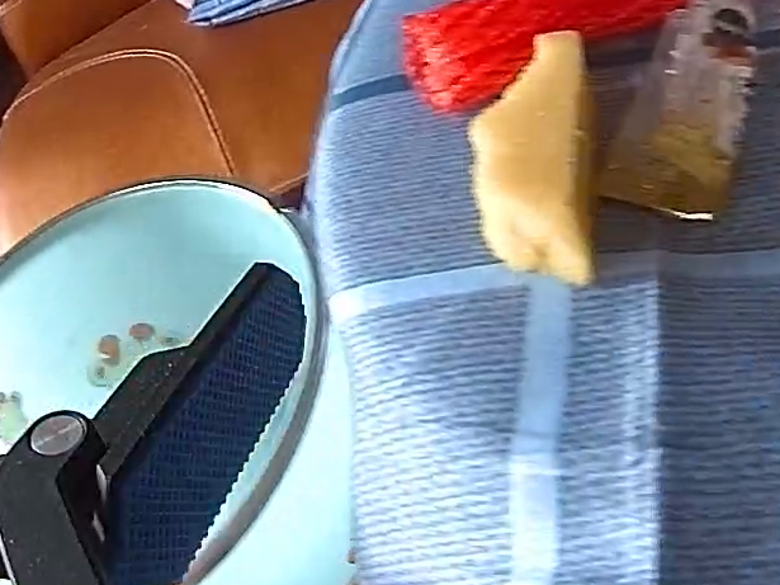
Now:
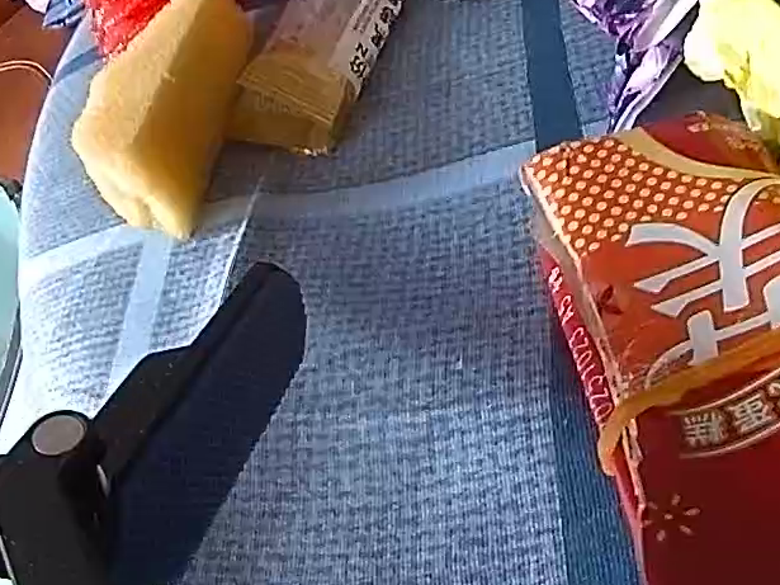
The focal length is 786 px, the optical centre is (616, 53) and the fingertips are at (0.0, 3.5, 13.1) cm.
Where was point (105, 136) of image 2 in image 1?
[523, 184]
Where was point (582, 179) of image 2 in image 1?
out of view
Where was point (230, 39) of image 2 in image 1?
[591, 101]
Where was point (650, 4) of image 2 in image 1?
out of view
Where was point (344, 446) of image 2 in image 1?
out of view
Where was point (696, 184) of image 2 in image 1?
out of view
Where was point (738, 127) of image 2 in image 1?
out of view
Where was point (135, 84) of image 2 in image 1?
[540, 136]
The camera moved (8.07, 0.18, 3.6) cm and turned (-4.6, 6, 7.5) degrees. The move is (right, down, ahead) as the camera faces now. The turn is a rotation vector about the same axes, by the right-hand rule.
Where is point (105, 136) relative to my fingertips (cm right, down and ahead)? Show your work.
Same point in image 1: (523, 184)
Lens distortion: too large to triangulate
Estimated depth ≈ 15.5 cm
Right of the camera ≈ -12.0 cm
Down from the camera ≈ 1.9 cm
Offset = (right, down, depth) - fingertips = (-12.0, 1.9, 15.5) - (0.0, 3.5, 13.1) = (-12.0, -1.6, 2.4) cm
Between the fingers? no
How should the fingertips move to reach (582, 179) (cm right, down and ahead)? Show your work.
Same point in image 1: out of view, so can't triangulate
Estimated depth ≈ 12.7 cm
Right of the camera = (x - centre x) · depth / focal length = (582 - 616) · 12.7 / 786 = -0.5 cm
Down from the camera = (y - centre y) · depth / focal length = (179 - 53) · 12.7 / 786 = 2.0 cm
Offset = (right, down, depth) - fingertips = (-0.5, 2.0, 12.7) - (0.0, 3.5, 13.1) = (-0.5, -1.5, -0.4) cm
Between the fingers? maybe
